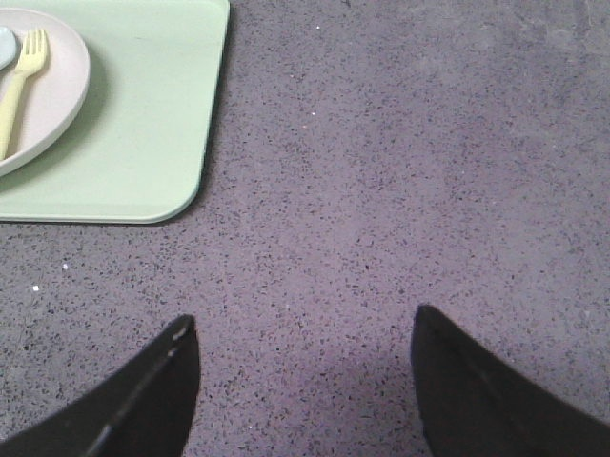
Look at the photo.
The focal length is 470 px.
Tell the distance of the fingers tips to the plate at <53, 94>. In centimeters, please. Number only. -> 37.1
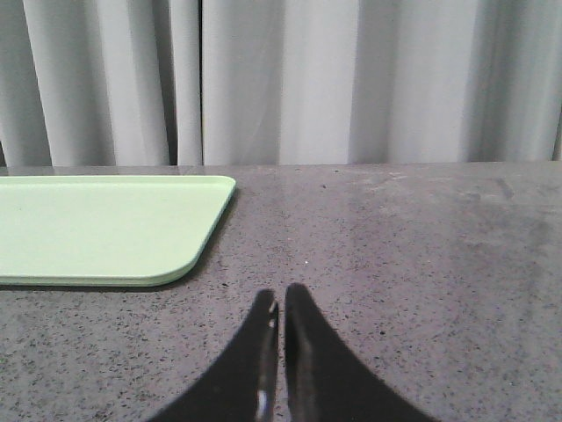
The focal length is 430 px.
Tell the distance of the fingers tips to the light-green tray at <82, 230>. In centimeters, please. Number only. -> 37.6
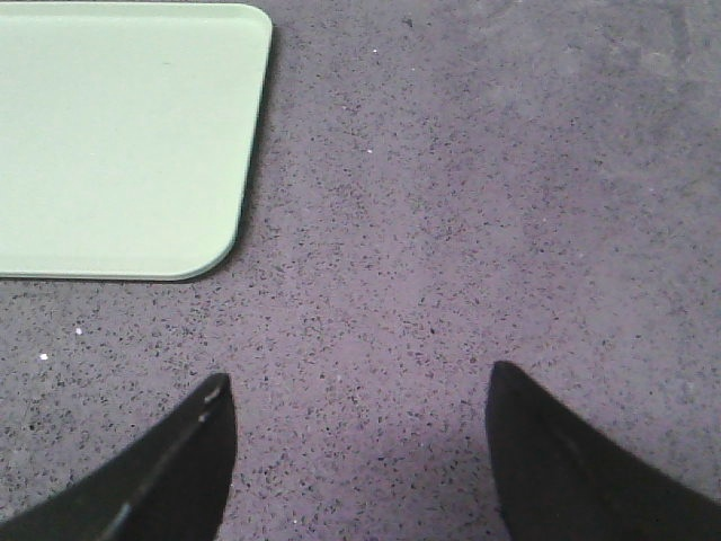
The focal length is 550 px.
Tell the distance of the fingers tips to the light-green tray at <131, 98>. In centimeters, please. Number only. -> 37.8
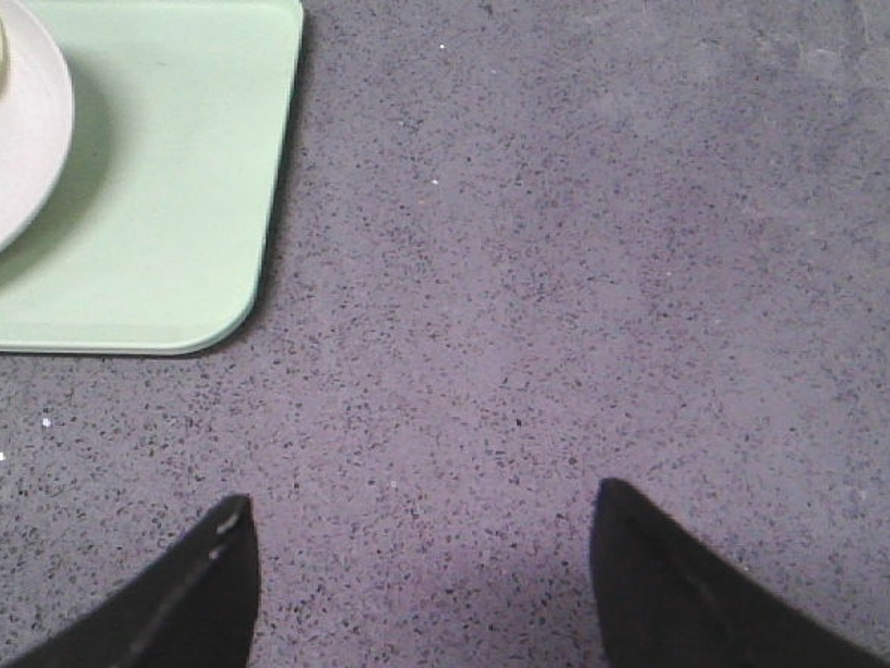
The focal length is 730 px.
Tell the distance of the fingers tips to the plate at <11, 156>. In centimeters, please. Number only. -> 37.3
